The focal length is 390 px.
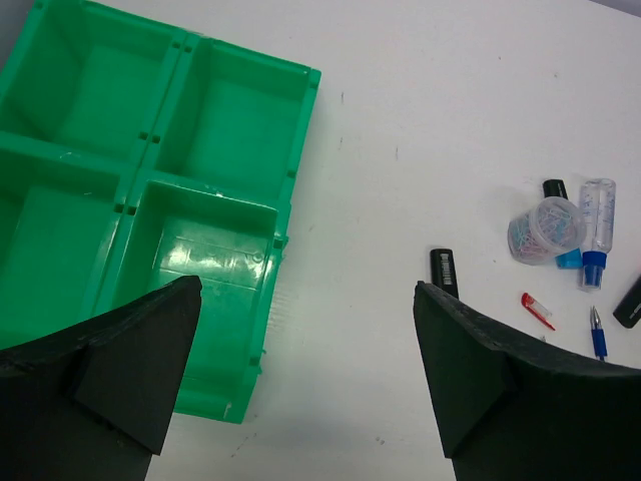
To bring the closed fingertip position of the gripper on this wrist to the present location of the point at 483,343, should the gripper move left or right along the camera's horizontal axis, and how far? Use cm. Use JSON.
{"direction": "right", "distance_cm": 4.1}

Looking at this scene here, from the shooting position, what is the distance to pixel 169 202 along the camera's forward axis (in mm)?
332

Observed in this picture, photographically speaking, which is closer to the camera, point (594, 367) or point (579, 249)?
point (594, 367)

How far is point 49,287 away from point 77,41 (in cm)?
23.0

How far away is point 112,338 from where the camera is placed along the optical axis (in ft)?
0.290

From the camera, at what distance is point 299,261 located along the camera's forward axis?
390 millimetres

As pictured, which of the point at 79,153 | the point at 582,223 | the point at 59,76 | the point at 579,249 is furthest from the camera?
the point at 579,249

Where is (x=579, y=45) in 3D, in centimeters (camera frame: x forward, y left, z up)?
(53.0, -35.3, 27.0)

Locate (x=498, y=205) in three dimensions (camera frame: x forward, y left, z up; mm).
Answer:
(448, -203, 44)

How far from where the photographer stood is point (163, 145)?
0.314m

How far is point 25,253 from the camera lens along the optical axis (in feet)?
1.117

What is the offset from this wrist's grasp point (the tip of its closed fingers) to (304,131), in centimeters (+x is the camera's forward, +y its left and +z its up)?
(18.9, 0.7, 11.3)

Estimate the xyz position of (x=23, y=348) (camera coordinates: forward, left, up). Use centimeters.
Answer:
(8.0, 6.1, -2.1)

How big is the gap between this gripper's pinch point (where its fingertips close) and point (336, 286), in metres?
0.244

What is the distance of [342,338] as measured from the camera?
38.1 cm

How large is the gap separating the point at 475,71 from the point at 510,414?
507mm

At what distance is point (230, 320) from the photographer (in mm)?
360

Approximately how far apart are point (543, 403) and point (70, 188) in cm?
39.0

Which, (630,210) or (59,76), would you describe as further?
(630,210)

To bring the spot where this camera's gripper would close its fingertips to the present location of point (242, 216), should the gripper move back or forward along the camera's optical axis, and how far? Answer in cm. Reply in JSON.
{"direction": "forward", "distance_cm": 18.8}

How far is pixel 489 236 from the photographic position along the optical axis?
0.436m

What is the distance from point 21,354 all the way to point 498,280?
432 millimetres

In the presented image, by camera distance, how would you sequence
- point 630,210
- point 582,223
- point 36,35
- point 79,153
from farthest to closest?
point 630,210 > point 582,223 > point 36,35 > point 79,153

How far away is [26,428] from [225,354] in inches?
11.75

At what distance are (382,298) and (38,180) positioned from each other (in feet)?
1.082

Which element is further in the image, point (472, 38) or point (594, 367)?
point (472, 38)

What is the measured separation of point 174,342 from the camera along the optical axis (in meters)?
0.125
